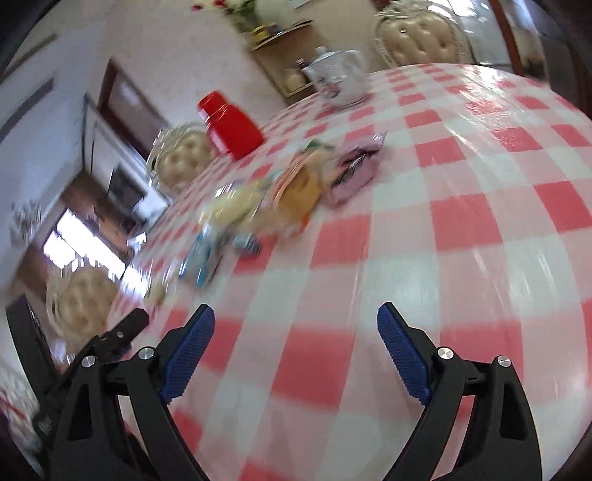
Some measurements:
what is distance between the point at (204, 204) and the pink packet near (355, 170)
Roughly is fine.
17 in

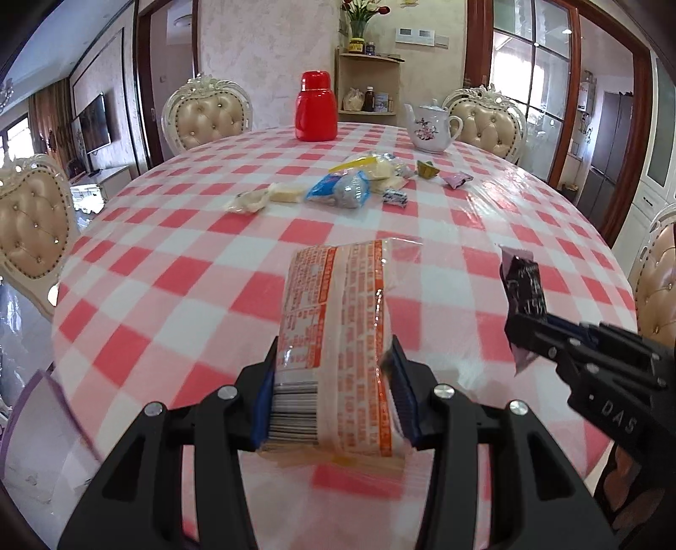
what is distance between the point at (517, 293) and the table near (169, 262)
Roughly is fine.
14 in

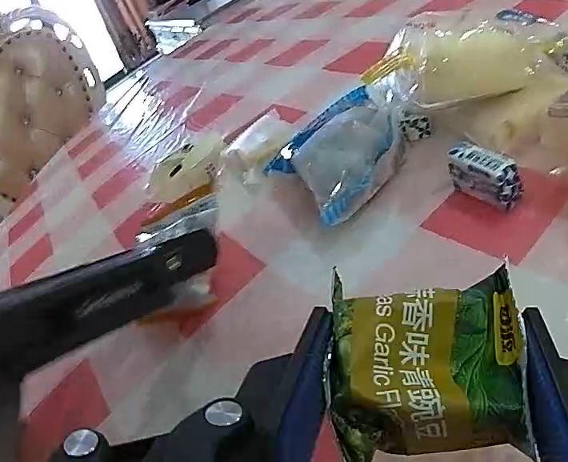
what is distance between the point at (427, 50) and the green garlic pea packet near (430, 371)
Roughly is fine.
7 in

